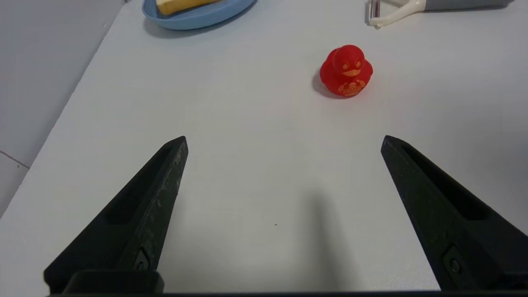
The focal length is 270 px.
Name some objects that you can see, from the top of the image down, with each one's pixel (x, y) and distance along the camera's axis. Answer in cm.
blue plate: [207, 15]; 35.7 cm
red rubber duck: [346, 71]; 21.9 cm

